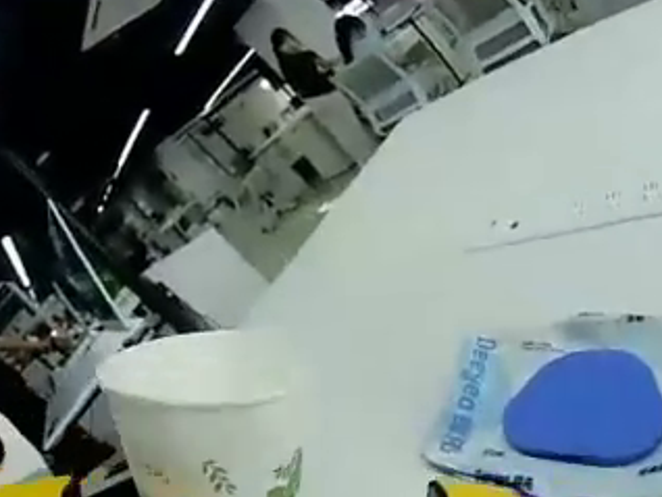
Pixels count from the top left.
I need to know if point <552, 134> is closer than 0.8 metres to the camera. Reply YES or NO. YES
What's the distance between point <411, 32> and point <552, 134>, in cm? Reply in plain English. From point <411, 32> to point <552, 134> it is 305.0 centimetres.
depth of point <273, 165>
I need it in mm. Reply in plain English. Looking through the camera, point <273, 165> is about 4981 millimetres away.
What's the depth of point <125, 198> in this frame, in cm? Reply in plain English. The z-distance from the camera to point <125, 198> is 502.1 centimetres.
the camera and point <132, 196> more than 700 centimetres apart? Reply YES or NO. NO
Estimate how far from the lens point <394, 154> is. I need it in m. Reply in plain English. From where the picture was taken, point <394, 154> is about 0.941 metres away.
